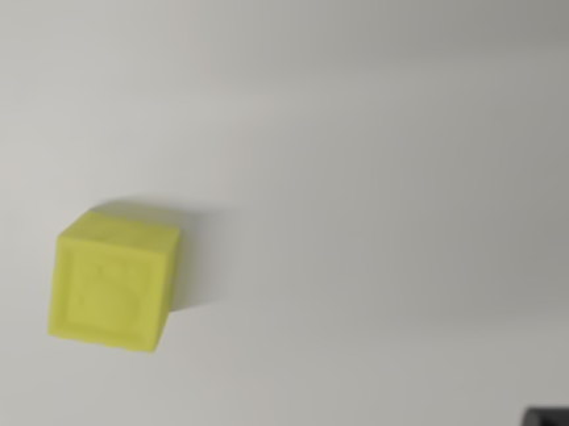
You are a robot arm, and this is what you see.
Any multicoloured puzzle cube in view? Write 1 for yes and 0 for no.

0

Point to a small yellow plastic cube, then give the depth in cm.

(113,282), 33cm

